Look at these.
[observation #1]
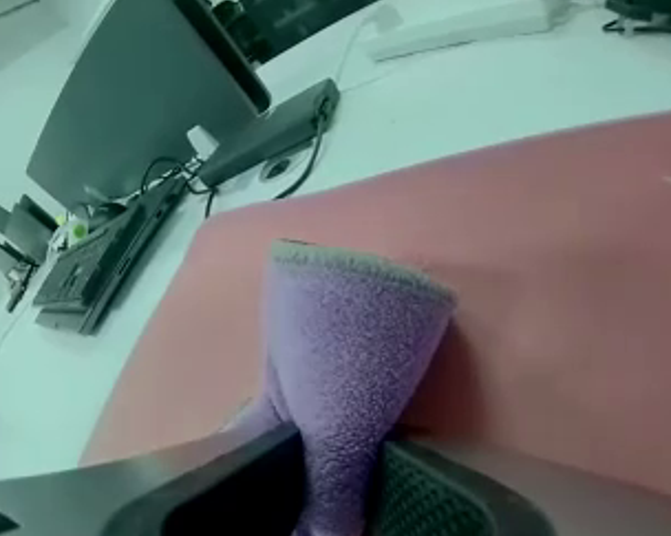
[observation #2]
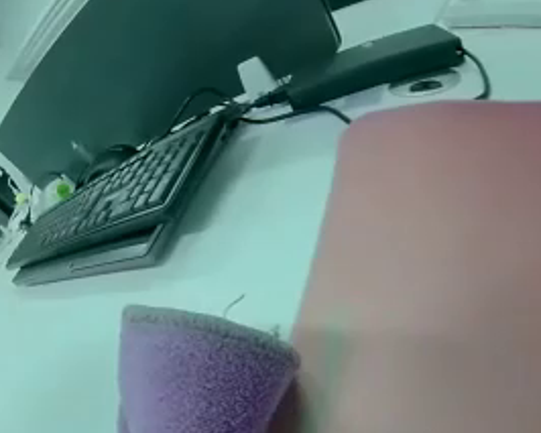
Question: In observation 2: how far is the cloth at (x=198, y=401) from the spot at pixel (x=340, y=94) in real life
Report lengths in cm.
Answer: approx. 33.5 cm

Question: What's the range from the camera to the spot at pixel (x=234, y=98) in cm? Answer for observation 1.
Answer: approx. 40.0 cm

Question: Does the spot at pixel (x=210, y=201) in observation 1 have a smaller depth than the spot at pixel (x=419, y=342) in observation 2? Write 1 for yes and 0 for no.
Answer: 0

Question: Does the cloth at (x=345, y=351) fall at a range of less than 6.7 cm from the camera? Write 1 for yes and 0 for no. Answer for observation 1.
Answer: 0

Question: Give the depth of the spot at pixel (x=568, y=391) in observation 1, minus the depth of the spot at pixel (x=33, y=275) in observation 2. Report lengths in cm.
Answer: -25.3 cm

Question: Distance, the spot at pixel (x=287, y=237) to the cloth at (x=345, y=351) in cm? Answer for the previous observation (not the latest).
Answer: approx. 14.3 cm

